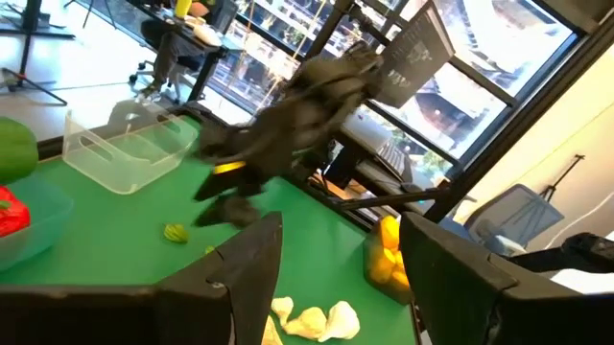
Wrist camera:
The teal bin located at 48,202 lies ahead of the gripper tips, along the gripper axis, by 22.6 centimeters.
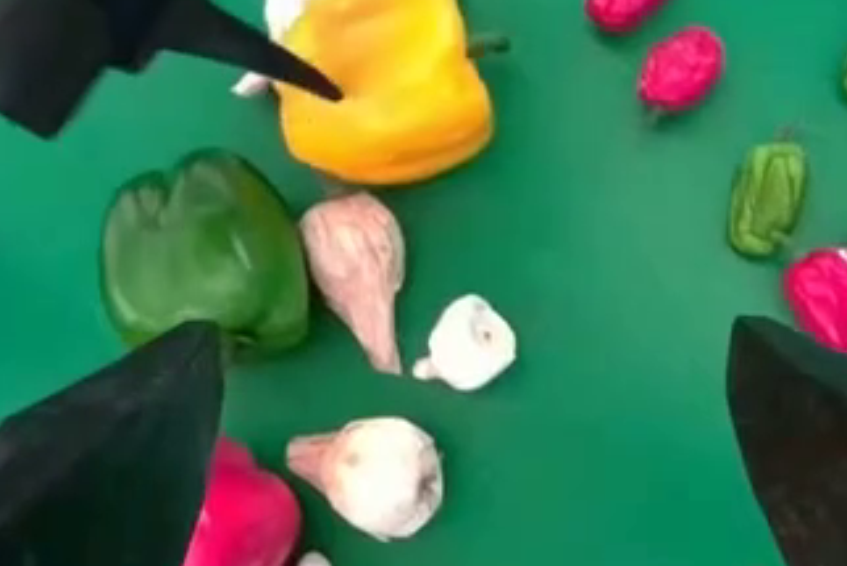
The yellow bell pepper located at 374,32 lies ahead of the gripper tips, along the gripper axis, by 20.8 centimeters.
